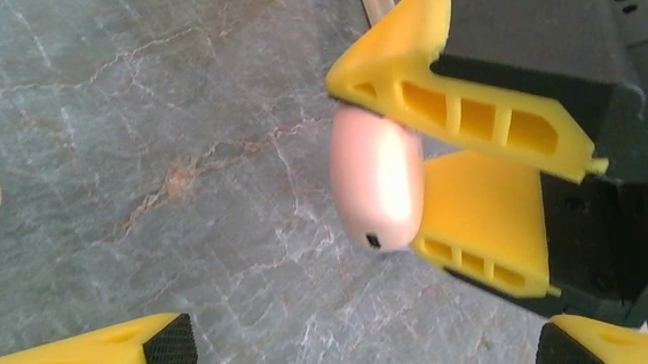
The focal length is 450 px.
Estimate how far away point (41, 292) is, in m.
0.130
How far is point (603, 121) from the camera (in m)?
0.078
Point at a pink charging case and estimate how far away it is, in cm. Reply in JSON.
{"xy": [377, 181], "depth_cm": 10.7}
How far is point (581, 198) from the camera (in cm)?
14.3
